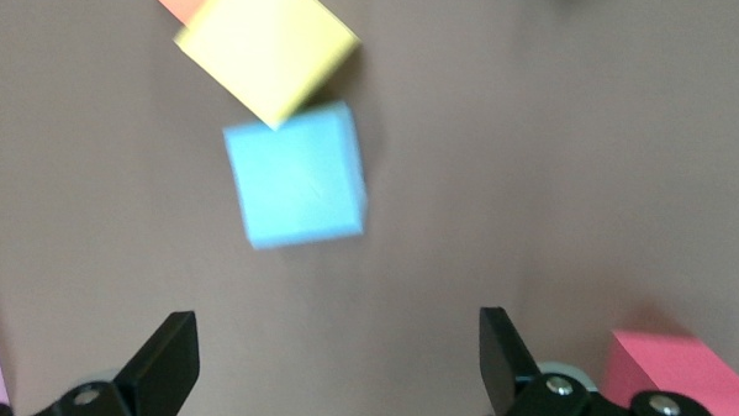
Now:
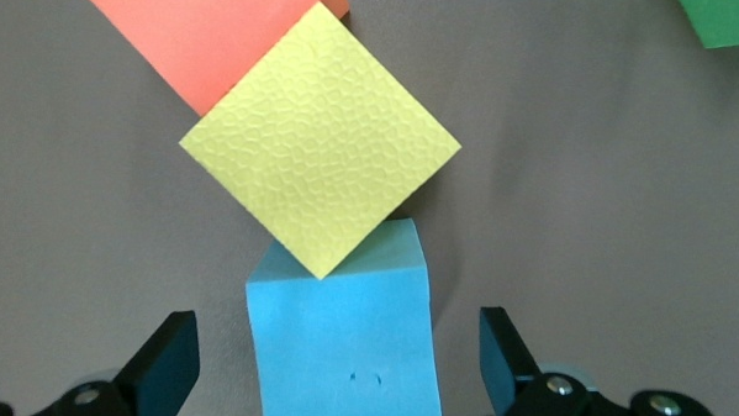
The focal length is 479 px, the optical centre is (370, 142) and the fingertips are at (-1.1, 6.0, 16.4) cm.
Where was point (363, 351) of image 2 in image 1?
[308, 178]
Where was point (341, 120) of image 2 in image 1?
[272, 20]
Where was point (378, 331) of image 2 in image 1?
[316, 165]
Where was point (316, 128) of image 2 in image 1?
[257, 26]
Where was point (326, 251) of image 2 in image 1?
[275, 109]
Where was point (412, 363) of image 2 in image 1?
[340, 185]
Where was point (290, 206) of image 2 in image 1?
[247, 78]
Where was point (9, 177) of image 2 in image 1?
[68, 92]
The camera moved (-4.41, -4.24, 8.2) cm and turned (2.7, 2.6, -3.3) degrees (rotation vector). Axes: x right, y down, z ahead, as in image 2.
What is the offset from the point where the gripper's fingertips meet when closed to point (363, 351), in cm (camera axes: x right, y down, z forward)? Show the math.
Match in image 1: (308, 178)
Lens distortion: small
Corrected for the turn = (308, 178) rotated by (-2.7, -2.6, 3.3) degrees = (283, 197)
Parallax in y = 197 - 351 = -154 px
Pixels from centre = 197 - 142 = 55 px
Depth = (focal length · move down - pixels from centre · move ahead) / parallax = (479 · (-4.24) - 55 · 8.2) / (-154) = (-2030.96 - 451) / (-154) = -2481.96 / (-154) = 16.1 cm
Right of the camera = (x - centre x) · depth / focal length = (363 - 370) · 16.1 / 479 = -0.2 cm
Down from the camera = (y - centre y) · depth / focal length = (351 - 142) · 16.1 / 479 = 7.0 cm
Offset = (right, down, depth) - fingertips = (-0.2, 7.0, 16.1) - (-1.1, 6.0, 16.4) = (0.9, 1.0, -0.3) cm
Between the fingers? maybe
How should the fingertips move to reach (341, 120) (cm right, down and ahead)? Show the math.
Match in image 1: (272, 20)
Lens distortion: small
Corrected for the turn = (272, 20) rotated by (-2.7, -2.6, 3.3) degrees = (257, 37)
Parallax in x = 257 - 341 = -84 px
Pixels from centre = 257 - 370 = -113 px
Depth = (focal length · move right - pixels from centre · move ahead) / parallax = (479 · (-4.41) - (-113) · 8.2) / (-84) = (-2112.39 - (-926.6)) / (-84) = -1185.79 / (-84) = 14.1 cm
Right of the camera = (x - centre x) · depth / focal length = (341 - 370) · 14.1 / 479 = -0.9 cm
Down from the camera = (y - centre y) · depth / focal length = (120 - 142) · 14.1 / 479 = -0.6 cm
Offset = (right, down, depth) - fingertips = (-0.9, -0.6, 14.1) - (-1.1, 6.0, 16.4) = (0.2, -6.6, -2.3) cm
Between the fingers? no
